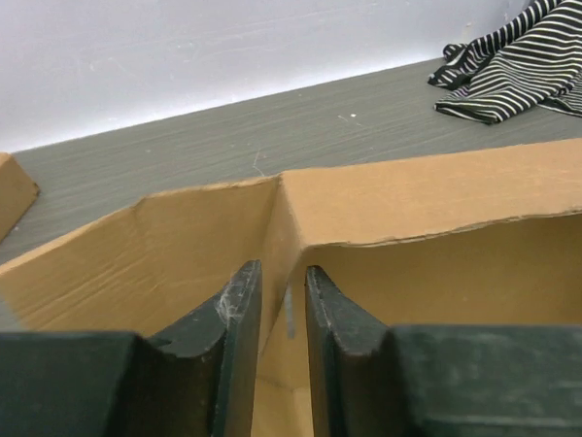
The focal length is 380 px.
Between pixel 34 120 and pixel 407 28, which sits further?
pixel 407 28

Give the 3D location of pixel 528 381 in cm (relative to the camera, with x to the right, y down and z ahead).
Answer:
(2.0, 1.4, 3.2)

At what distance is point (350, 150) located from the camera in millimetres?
484

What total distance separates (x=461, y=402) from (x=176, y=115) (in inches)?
23.16

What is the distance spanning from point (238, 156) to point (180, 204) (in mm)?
317

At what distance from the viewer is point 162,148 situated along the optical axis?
1.622ft

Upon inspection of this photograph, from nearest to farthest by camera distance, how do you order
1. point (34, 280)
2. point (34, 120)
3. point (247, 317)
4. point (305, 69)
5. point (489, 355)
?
point (489, 355) < point (247, 317) < point (34, 280) < point (34, 120) < point (305, 69)

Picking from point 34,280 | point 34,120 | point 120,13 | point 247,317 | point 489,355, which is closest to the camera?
point 489,355

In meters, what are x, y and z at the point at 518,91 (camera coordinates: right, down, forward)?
(0.311, -0.173, 0.522)

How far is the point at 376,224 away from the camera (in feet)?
0.464

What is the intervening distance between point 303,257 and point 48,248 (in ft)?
0.338

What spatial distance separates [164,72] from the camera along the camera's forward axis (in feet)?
1.744

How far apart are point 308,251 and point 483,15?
0.736 metres

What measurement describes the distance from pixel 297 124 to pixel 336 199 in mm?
396

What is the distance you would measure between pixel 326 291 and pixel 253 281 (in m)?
0.028

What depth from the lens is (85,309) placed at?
0.169 m

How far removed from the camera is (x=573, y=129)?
51.0 cm

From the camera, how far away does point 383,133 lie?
0.509 meters

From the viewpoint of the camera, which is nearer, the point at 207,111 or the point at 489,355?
the point at 489,355

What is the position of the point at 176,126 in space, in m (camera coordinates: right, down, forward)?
(-0.160, -0.128, 0.530)

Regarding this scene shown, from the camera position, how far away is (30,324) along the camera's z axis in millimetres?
154

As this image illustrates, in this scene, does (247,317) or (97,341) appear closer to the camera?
(97,341)

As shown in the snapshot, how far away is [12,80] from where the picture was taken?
0.467m
